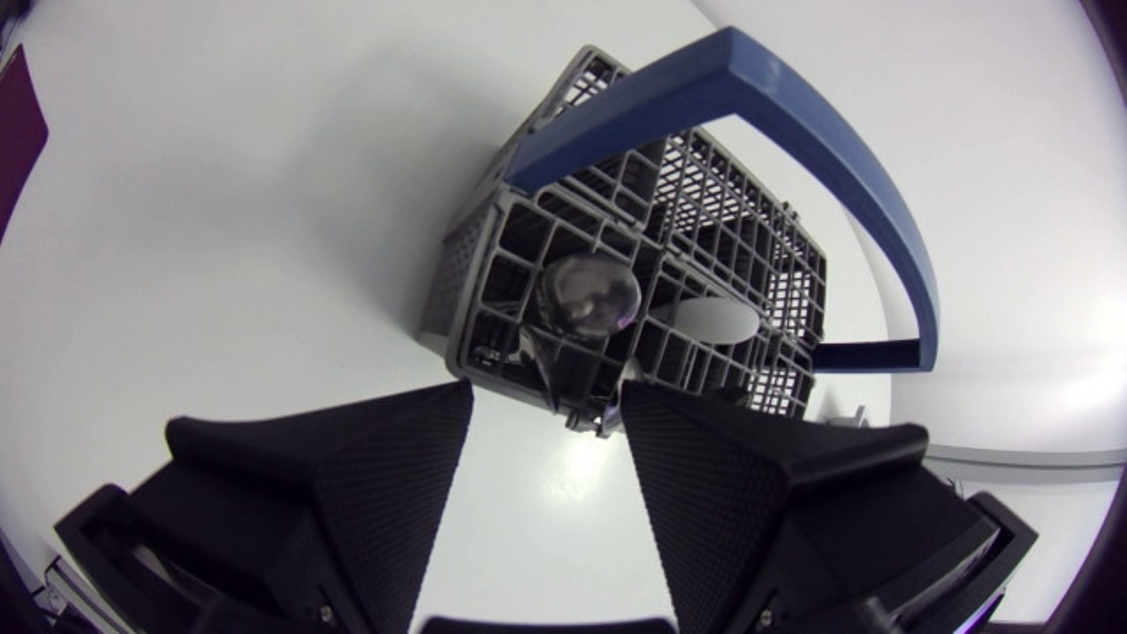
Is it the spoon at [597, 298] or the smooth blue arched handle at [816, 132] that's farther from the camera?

Probably the spoon.

